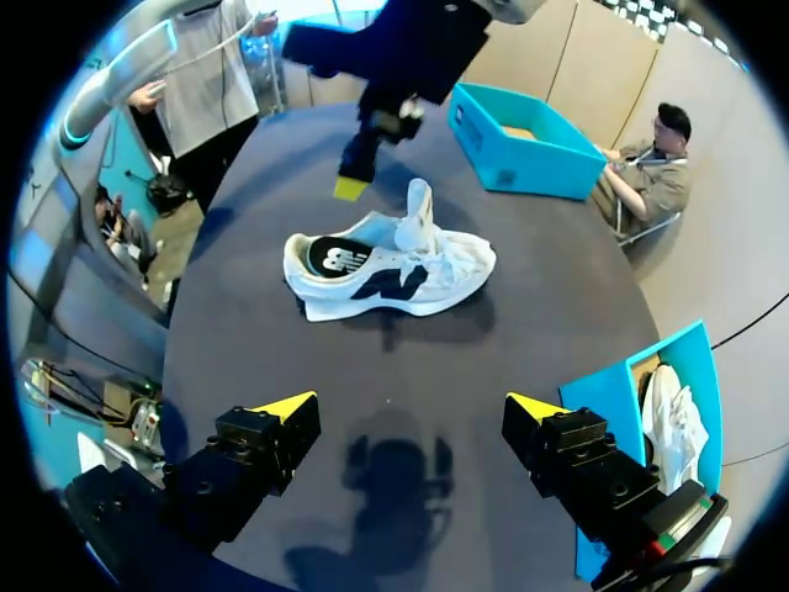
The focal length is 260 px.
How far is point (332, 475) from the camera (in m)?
0.261
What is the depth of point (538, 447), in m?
0.068
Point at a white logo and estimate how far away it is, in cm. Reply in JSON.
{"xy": [340, 259], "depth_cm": 30.8}
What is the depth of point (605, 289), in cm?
41.4
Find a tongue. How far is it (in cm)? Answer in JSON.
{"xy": [414, 234], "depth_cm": 25.3}
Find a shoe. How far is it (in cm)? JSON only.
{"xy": [409, 265], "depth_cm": 30.7}
